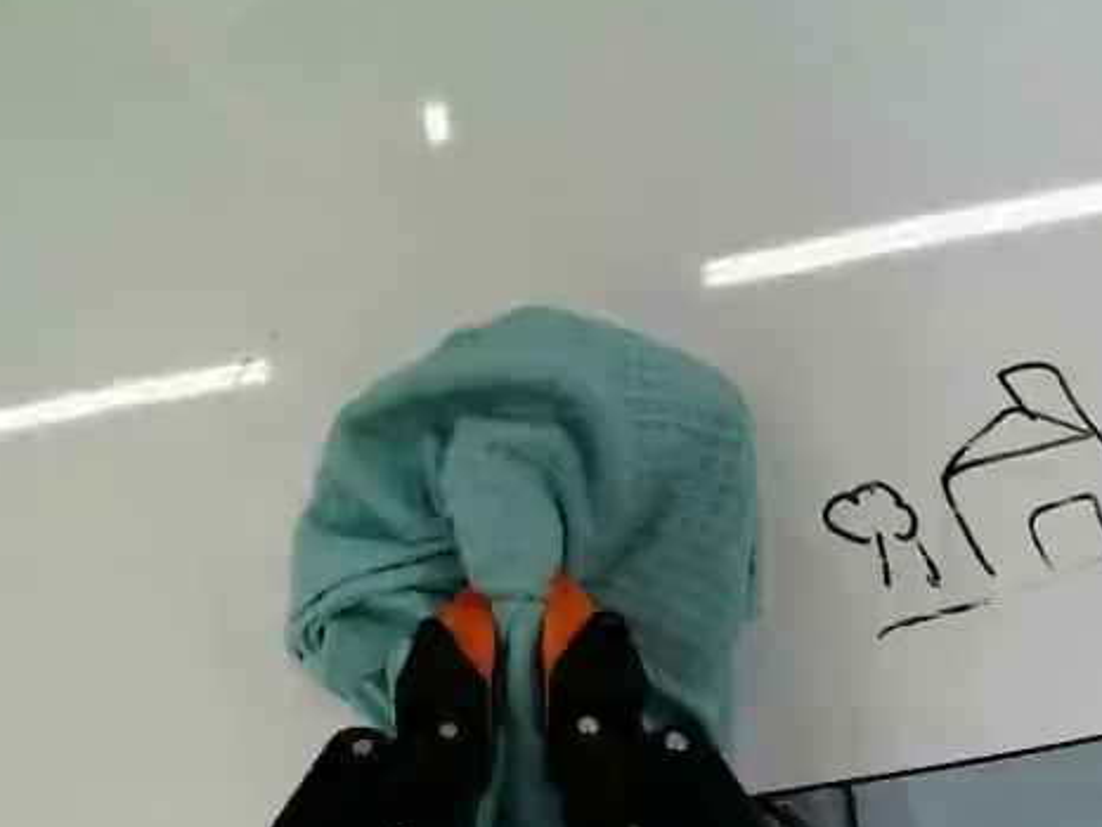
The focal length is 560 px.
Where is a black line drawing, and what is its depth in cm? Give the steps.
Pixel: (1041, 466)
Endpoints: (998, 377), (1090, 561)
Size in pixels = sqrt((1090 - 998)^2 + (561 - 377)^2) = 206 px
Physical size ≈ 7.4 cm
Depth = focal length * physical size / size in pixels = 560 * 7.4 / 206 = 20.1 cm
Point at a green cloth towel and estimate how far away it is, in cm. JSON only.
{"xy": [552, 443], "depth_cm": 15.4}
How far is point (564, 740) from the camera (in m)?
0.12
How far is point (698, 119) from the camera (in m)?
0.23
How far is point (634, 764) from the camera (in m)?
0.12
